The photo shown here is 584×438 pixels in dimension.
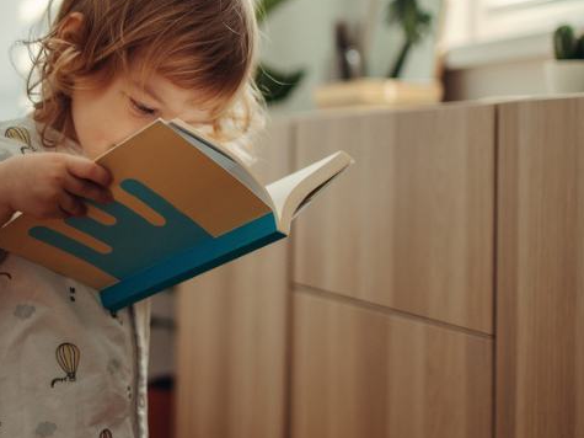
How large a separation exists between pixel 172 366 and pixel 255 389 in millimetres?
985

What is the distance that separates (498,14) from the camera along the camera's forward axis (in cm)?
234

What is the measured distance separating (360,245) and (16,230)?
38.3 inches

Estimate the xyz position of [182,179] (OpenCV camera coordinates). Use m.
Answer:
(-0.09, -0.03, 0.77)

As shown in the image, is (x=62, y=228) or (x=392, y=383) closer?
(x=62, y=228)

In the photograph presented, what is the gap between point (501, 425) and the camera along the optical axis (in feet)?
4.67

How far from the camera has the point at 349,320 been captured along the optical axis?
177 centimetres

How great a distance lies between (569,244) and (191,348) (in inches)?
52.1

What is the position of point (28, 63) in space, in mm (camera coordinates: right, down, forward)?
(-861, -510, 2949)

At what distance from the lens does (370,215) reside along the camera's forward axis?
67.4 inches

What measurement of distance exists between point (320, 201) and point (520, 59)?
1.95 ft

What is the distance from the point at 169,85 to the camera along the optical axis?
0.96 m

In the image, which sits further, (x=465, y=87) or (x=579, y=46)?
(x=465, y=87)

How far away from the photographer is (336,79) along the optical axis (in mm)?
2417

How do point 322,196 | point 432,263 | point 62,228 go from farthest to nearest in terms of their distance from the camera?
point 322,196
point 432,263
point 62,228

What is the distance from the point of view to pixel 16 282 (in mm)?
906

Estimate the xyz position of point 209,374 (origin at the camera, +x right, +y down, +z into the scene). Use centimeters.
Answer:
(-21, 39, 230)

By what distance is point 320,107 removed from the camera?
2.34 m

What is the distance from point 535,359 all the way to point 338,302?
0.53 meters

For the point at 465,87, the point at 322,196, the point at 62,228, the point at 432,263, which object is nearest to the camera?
the point at 62,228

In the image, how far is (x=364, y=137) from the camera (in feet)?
5.68

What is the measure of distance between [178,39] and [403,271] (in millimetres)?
792

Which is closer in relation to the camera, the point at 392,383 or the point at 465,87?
the point at 392,383
